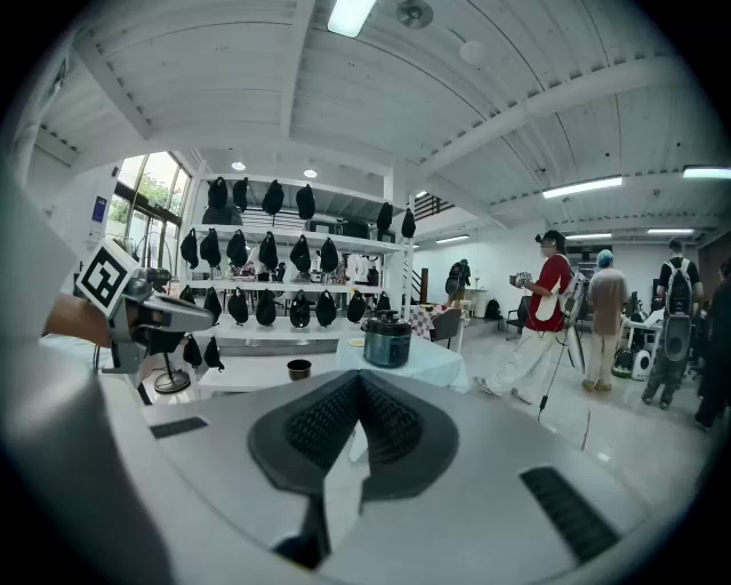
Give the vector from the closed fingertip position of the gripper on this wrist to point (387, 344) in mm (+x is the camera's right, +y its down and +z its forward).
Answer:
(122, 218, 697)

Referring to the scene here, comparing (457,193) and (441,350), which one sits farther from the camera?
(457,193)

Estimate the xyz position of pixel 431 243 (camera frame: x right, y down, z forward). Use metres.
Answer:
(2.377, -1.568, 5.746)

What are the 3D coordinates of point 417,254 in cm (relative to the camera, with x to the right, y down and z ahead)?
(198.4, -126.3, 614.2)

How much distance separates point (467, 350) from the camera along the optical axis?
2.652 metres

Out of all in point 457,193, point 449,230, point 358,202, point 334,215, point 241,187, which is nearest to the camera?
point 241,187

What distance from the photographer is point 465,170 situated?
218.8 centimetres

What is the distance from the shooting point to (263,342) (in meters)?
1.746

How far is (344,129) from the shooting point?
5.460 feet

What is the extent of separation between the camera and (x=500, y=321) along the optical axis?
3649 millimetres

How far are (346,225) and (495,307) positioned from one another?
4.353 metres

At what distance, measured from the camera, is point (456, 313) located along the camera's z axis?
6.764 feet

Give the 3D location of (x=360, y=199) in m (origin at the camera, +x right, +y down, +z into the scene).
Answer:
(-0.032, -0.831, 1.503)

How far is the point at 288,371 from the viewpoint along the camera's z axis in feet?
4.450

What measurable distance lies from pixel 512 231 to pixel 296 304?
511.5cm

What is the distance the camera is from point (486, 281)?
408.9 centimetres

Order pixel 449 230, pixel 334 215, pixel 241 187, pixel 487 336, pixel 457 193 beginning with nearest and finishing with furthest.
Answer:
1. pixel 241 187
2. pixel 334 215
3. pixel 457 193
4. pixel 487 336
5. pixel 449 230

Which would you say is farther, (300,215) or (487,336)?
(487,336)

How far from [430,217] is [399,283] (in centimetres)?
365.8

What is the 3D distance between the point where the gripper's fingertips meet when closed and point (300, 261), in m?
1.232

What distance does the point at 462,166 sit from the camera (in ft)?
6.873

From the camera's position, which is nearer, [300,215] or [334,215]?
[300,215]

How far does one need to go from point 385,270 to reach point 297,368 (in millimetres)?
1516

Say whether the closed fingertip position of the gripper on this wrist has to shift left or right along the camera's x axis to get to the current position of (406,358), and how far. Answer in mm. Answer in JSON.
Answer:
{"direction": "right", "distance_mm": 225}

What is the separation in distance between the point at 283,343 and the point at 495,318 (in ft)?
15.555

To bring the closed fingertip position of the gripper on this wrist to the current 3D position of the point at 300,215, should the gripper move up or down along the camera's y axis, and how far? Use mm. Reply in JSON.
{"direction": "up", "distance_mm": 630}

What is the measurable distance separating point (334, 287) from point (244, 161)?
2.810 m
